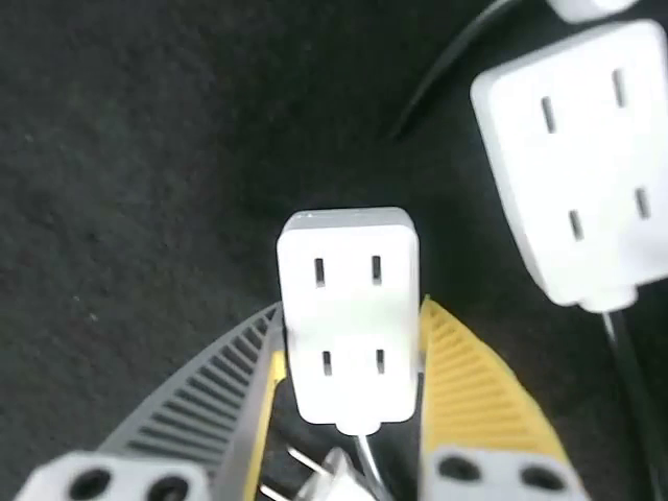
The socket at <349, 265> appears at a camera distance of 98 millimetres.
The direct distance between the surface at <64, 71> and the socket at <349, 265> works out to 83 millimetres.
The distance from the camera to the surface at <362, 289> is 99 millimetres.
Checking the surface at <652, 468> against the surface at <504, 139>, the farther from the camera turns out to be the surface at <652, 468>.
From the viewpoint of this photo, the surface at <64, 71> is 114 millimetres away.
